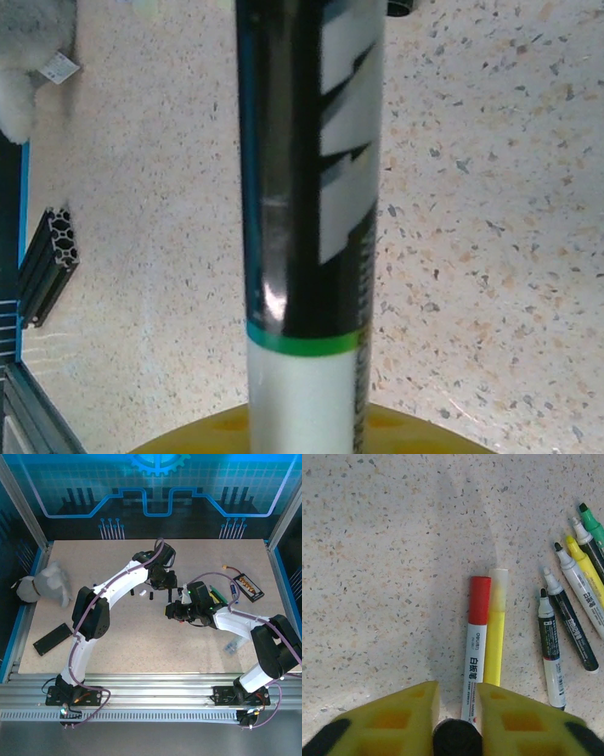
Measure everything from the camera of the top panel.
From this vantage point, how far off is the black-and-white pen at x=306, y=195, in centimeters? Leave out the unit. 5.0
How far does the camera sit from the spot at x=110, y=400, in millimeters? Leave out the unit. 378
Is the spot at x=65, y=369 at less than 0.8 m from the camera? yes
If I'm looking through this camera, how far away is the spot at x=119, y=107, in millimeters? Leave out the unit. 367
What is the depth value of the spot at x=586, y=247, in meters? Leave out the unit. 0.132
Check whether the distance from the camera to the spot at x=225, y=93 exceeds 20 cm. yes
